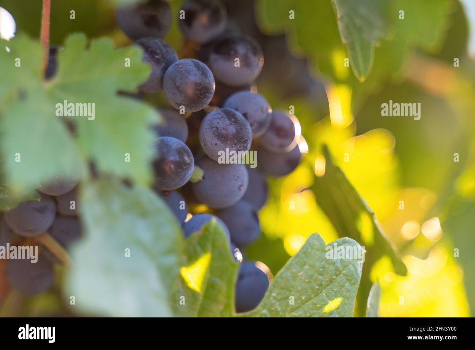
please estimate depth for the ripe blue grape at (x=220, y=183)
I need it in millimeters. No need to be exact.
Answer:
The distance from the camera to the ripe blue grape at (x=220, y=183) comes out to 176 mm.
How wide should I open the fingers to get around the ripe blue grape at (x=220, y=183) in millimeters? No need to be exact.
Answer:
To grasp the ripe blue grape at (x=220, y=183), the gripper must open about 15 mm.
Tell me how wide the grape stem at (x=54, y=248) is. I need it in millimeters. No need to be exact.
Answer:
In reality, the grape stem at (x=54, y=248) is 3 mm wide.
